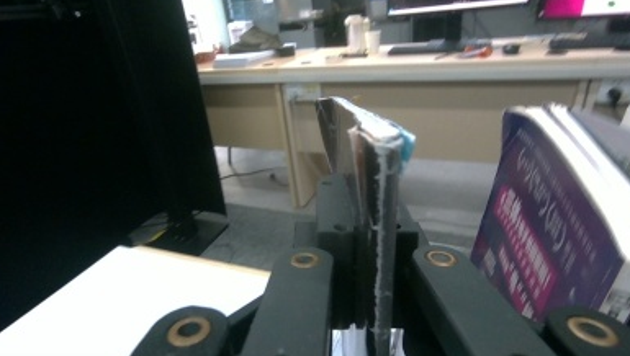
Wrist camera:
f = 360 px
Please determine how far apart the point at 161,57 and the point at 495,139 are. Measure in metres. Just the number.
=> 1.33
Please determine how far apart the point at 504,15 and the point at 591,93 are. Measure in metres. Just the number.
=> 0.70
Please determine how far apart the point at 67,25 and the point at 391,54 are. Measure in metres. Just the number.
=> 1.25
